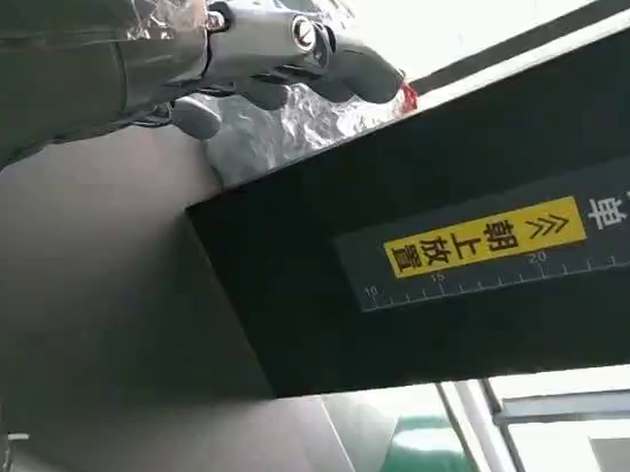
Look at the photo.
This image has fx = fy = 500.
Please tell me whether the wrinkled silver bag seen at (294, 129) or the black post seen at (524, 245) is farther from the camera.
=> The wrinkled silver bag.
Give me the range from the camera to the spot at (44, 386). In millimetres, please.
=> 201 mm.
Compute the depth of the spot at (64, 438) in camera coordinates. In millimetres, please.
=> 202 mm.
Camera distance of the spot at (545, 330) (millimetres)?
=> 236 mm.
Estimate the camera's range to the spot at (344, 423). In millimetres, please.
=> 397 mm.
